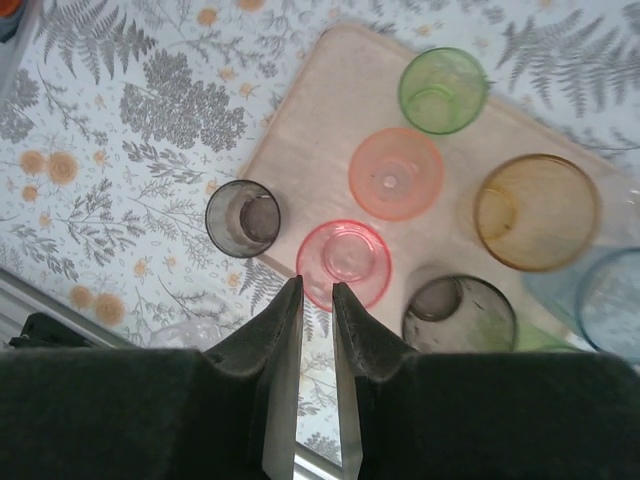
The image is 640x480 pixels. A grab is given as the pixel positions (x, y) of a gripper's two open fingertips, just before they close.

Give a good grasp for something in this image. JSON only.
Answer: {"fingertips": [[394, 77], [482, 120]]}

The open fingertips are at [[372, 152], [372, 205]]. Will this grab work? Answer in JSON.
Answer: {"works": false, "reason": "too_narrow"}

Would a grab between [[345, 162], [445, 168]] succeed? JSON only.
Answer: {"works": true}

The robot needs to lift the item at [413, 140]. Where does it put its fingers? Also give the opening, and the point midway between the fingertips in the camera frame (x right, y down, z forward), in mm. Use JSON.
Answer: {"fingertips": [[349, 157], [438, 200]], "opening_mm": 90, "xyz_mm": [65, -54, 357]}

